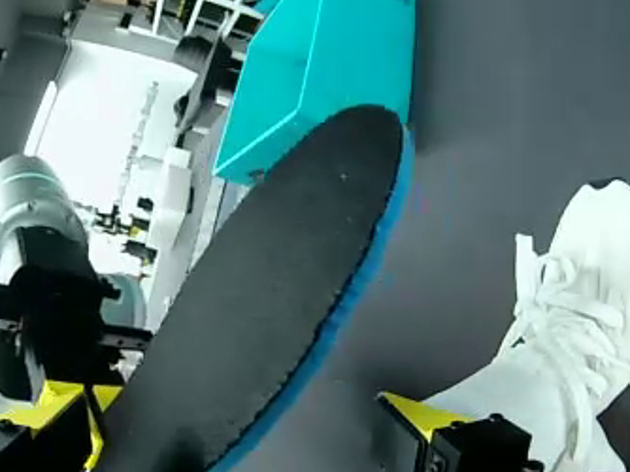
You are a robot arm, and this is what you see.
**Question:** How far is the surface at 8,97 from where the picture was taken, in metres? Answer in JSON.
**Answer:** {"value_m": 3.587}

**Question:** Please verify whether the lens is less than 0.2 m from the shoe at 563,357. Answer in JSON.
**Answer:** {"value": true}

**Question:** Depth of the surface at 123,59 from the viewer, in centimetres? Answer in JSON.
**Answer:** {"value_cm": 423.0}

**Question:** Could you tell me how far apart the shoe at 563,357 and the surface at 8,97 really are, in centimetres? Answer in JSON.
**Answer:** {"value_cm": 542.7}

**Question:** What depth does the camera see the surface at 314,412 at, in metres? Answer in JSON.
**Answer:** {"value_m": 0.456}

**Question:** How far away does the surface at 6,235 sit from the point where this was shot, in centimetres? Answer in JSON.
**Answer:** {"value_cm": 22.6}

